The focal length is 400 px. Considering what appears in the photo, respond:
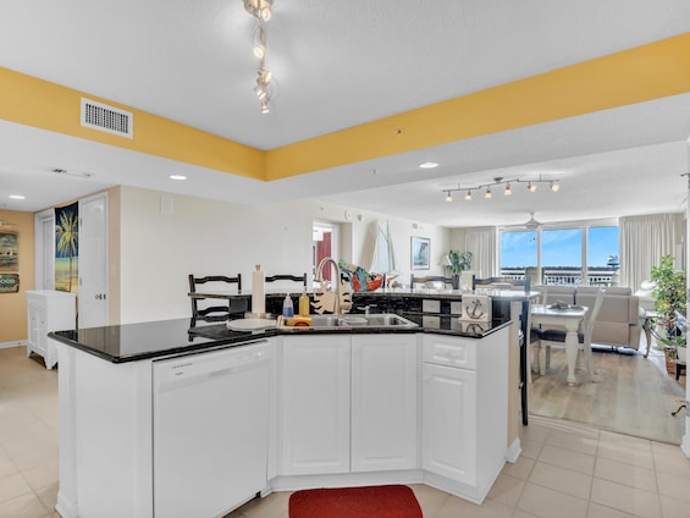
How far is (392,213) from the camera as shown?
7.45m

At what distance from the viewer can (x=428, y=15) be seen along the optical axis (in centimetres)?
165

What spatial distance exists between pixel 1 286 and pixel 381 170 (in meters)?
6.04

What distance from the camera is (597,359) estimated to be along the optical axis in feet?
17.2

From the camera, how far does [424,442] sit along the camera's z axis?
216cm

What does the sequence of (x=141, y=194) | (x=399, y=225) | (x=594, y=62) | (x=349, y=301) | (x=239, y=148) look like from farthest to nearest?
(x=399, y=225)
(x=141, y=194)
(x=239, y=148)
(x=349, y=301)
(x=594, y=62)

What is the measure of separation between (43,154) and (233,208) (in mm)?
2455

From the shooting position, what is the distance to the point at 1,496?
6.68ft

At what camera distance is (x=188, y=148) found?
9.45ft

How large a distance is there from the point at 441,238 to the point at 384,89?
8.21 meters

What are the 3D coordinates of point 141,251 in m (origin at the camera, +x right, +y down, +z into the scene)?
(-2.12, -0.08, 4.04)

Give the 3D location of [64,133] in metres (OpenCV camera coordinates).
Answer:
(-1.63, -0.73, 2.24)

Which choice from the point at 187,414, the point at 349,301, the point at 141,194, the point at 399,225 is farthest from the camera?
the point at 399,225

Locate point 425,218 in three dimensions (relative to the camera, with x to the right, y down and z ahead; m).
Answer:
(1.67, -0.86, 8.34)

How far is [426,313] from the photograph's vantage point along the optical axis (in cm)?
283

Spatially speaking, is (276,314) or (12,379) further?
(12,379)

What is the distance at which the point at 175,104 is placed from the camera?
8.12 ft

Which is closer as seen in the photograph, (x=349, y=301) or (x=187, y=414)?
(x=187, y=414)

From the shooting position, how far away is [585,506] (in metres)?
2.04

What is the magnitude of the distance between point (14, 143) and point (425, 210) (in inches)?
239

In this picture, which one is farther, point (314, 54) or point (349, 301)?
point (349, 301)

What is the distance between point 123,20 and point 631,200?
730cm

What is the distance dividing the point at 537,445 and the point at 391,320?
4.34 feet
